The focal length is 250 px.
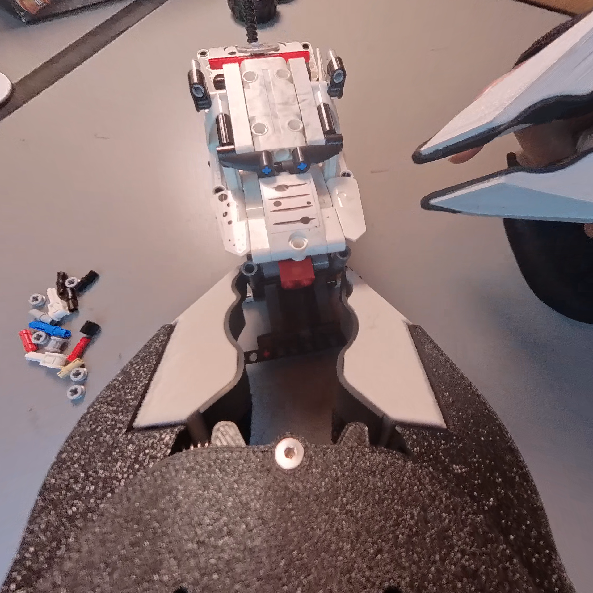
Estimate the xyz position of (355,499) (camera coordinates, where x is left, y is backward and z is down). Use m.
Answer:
(-0.011, -0.046, 0.037)

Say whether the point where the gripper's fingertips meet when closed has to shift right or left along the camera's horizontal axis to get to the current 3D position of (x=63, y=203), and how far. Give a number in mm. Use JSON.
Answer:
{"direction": "left", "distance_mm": 180}

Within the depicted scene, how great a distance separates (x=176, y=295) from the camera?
0.171 meters

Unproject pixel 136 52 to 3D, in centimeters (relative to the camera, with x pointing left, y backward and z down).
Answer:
(16.7, -25.9, -25.4)

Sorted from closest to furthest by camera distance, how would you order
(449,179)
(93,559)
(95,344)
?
(93,559), (95,344), (449,179)

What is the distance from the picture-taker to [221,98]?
117mm

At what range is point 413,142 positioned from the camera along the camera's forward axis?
0.233 metres

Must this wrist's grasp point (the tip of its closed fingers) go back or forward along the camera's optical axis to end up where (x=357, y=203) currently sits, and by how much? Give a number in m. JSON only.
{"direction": "back", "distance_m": 0.038}

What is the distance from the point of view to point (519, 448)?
0.487ft

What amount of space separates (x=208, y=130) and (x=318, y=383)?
0.495 ft

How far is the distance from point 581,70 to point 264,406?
0.628ft

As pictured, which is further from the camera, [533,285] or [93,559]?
[533,285]

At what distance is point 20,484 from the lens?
0.427ft

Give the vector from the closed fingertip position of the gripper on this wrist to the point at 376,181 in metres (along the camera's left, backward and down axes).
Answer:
(-0.069, -0.062, -0.085)

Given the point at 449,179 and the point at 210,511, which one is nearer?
the point at 210,511

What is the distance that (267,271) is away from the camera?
0.126 meters

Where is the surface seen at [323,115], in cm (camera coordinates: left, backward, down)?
(-1.2, -11.3, -8.2)

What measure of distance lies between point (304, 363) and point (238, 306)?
0.074 metres

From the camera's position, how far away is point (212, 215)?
19.5cm

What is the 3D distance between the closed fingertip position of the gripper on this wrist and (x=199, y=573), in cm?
12.9

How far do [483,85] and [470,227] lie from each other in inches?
7.52

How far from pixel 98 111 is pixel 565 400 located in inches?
16.94

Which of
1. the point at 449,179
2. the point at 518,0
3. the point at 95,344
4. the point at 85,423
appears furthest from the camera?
the point at 518,0

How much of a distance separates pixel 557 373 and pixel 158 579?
0.232 metres

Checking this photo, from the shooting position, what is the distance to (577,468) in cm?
14.6

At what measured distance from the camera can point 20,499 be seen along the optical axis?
0.420 feet
